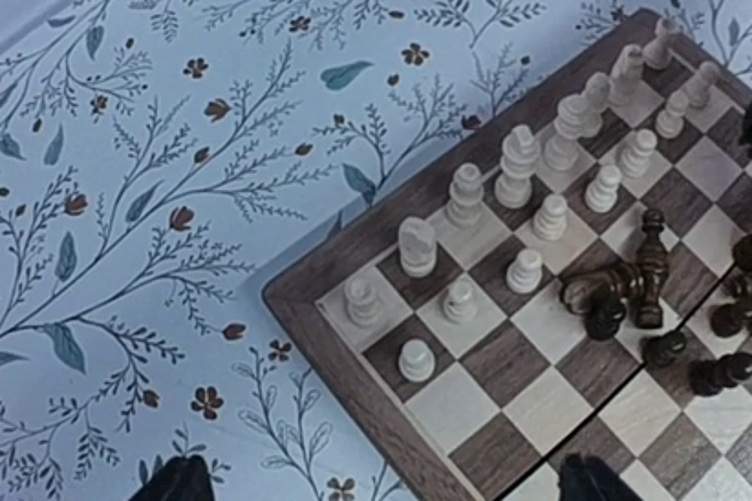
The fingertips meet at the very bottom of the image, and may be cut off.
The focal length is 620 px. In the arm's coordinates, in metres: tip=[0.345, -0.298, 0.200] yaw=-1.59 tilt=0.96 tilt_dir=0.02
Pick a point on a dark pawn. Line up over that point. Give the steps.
Dark pawn: at (710, 375)
Spot straight below the gripper: (409, 493)
Error right in the picture: about 0.132 m
Error up in the picture: about 0.039 m
Picture right, in the arm's axes = (cos(yaw), sin(yaw)) = (cos(-1.59), sin(-1.59)) = (-0.019, -1.000)
Picture up, in the arm's axes = (-sin(yaw), cos(yaw)) = (1.000, -0.019)
Move = error right * picture right + error up * picture up = 0.132 * (-0.019, -1.000) + 0.039 * (1.000, -0.019) = (0.036, -0.133) m
Target = tip + move = (0.345, -0.298) + (0.036, -0.133) = (0.381, -0.431) m
Length of the move = sqrt(0.036^2 + (-0.133)^2) = 0.138 m
Already lined up (within 0.02 m)? 0.138 >= 0.02, so no
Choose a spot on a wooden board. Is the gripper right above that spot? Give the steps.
Wooden board: at (524, 394)
Spot straight below the gripper: (409, 493)
Error right in the picture: about 0.050 m
Error up in the picture: about 0.042 m
Picture right, in the arm's axes = (cos(yaw), sin(yaw)) = (cos(-1.59), sin(-1.59)) = (-0.019, -1.000)
Picture up, in the arm's axes = (-sin(yaw), cos(yaw)) = (1.000, -0.019)
Move = error right * picture right + error up * picture up = 0.050 * (-0.019, -1.000) + 0.042 * (1.000, -0.019) = (0.041, -0.051) m
Target = tip + move = (0.345, -0.298) + (0.041, -0.051) = (0.386, -0.349) m
Length of the move = sqrt(0.041^2 + (-0.051)^2) = 0.065 m
Lined up (within 0.02 m)? 0.065 >= 0.02, so no
